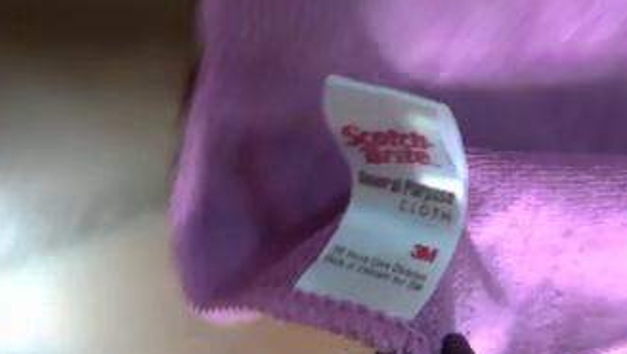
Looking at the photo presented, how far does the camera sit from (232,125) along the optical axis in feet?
0.409

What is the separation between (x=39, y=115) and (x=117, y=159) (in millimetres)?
15

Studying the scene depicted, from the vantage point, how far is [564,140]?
16.6cm

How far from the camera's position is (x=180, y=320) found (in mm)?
140

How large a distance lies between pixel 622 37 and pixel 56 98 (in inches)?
5.48

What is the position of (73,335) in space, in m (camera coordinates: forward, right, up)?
(0.132, -0.046, -0.031)

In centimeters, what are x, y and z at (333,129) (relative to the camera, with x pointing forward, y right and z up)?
(12.8, 0.4, 1.0)

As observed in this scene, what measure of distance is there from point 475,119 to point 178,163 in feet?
0.235

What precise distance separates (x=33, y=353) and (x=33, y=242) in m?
0.024

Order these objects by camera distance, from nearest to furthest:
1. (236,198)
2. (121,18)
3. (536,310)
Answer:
1. (121,18)
2. (236,198)
3. (536,310)

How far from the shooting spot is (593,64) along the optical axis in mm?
160

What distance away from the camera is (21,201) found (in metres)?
0.116

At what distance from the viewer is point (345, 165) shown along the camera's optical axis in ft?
0.437

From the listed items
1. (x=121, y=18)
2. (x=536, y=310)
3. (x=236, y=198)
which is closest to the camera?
(x=121, y=18)

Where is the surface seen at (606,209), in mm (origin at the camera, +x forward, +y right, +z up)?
(160, 80, -9)

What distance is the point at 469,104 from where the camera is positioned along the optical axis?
149 mm

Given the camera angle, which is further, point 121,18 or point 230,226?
point 230,226

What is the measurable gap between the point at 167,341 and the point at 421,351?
0.075 metres

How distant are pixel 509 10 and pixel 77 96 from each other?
9.5 centimetres

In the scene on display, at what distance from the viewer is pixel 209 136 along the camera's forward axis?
0.405ft

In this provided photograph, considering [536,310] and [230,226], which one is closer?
[230,226]

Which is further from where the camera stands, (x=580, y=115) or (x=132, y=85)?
(x=580, y=115)

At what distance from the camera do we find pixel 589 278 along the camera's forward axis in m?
0.168
